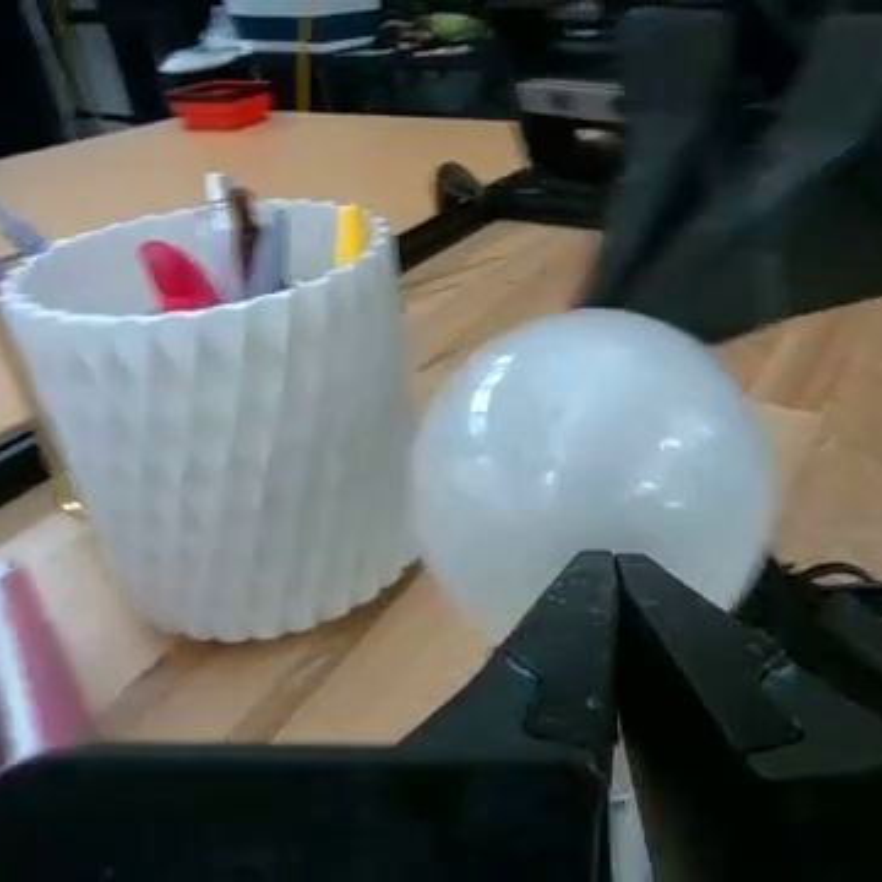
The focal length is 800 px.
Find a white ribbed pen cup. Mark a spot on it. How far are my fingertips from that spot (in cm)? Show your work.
Where the fingertips would meet: pixel (588, 587), depth ≈ 11.0 cm
White ribbed pen cup: pixel (226, 407), depth ≈ 22.1 cm
Ahead = object depth - fingertip depth = 22.1 - 11.0 = 11.1 cm
Right of the fingertips ≈ -9.0 cm
Down from the fingertips ≈ -3.1 cm
Distance = sqrt(ahead^2 + right^2 + down^2) = sqrt(11.1^2 + (-9.0)^2 + (-3.1)^2) = 14.6 cm
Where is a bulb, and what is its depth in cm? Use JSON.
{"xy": [591, 444], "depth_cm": 12.7}
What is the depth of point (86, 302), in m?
0.263
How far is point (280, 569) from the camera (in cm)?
25.2
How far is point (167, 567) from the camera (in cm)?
24.9
